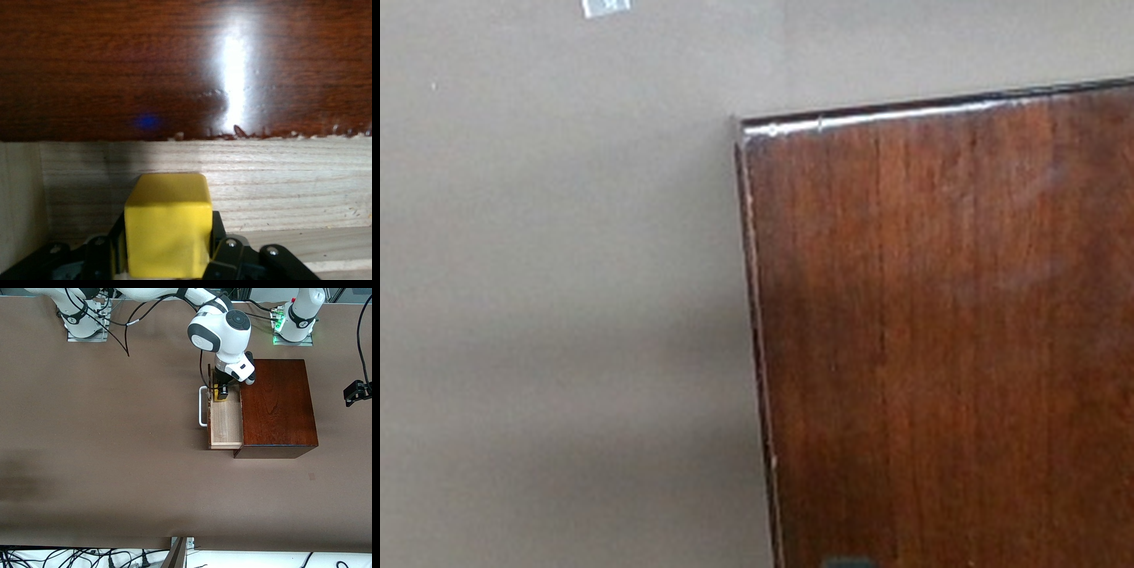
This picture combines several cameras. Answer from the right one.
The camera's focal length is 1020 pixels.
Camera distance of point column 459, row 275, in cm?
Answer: about 53.6 cm
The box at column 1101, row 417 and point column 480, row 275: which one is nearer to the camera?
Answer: the box at column 1101, row 417
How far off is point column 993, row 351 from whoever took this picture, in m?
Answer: about 0.345 m
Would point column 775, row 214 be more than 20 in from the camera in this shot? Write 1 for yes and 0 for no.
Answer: 0
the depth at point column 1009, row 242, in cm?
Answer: about 34.0 cm
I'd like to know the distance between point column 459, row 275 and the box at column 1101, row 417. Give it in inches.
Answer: about 13.0 in
